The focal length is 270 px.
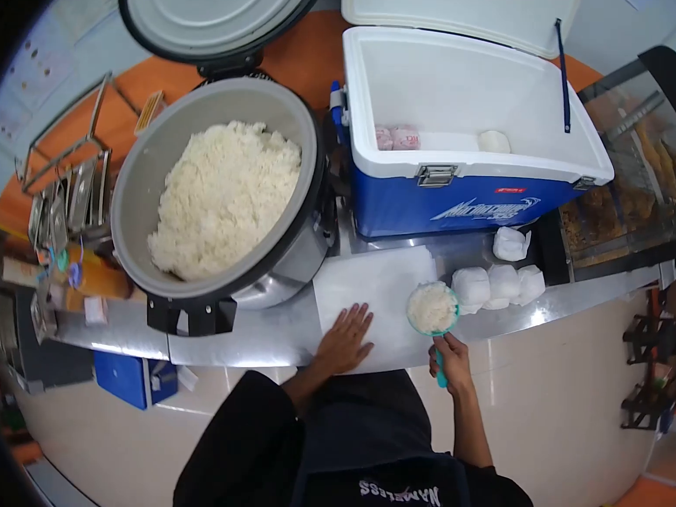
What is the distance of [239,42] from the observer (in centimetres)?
31.5

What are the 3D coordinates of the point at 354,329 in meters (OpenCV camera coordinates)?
(0.035, 0.166, 0.571)

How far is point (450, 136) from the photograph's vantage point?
638 mm

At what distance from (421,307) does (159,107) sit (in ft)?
2.698

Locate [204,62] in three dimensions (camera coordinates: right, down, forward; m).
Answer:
(-0.246, -0.328, 0.333)

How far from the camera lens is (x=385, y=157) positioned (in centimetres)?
29.3

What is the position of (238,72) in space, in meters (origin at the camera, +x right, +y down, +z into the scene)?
(-0.185, -0.314, 0.365)

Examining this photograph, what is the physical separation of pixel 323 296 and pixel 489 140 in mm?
596

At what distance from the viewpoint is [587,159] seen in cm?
33.2

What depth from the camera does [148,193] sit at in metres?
0.403

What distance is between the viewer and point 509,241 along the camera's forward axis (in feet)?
1.858

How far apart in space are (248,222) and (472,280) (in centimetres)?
45.7

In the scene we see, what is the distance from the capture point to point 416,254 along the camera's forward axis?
2.000ft

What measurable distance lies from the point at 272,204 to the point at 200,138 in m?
0.232

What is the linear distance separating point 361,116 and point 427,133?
1.409ft

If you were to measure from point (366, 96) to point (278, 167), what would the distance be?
0.622 ft

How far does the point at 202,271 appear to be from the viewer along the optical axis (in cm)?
36.9

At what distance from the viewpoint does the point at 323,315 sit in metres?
0.596
